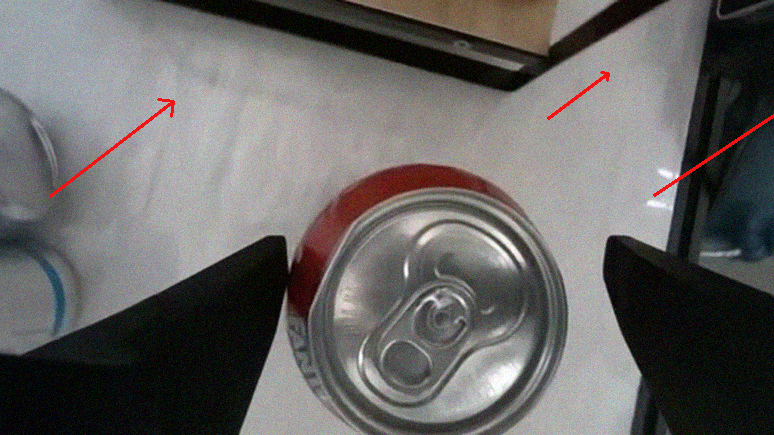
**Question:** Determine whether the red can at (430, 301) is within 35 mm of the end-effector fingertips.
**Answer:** Yes

